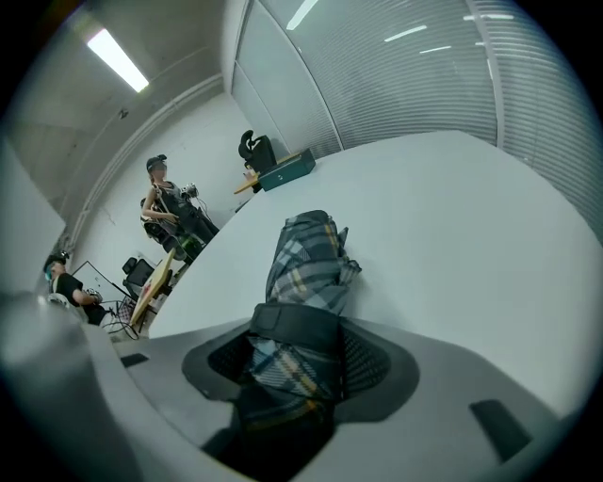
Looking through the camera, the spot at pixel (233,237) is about 42.3 cm away.
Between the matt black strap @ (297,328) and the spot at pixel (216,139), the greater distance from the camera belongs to the spot at pixel (216,139).
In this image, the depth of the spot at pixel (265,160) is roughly 84.5 cm.
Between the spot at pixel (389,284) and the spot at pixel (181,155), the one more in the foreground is the spot at pixel (389,284).
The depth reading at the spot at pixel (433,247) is 12.6 cm.
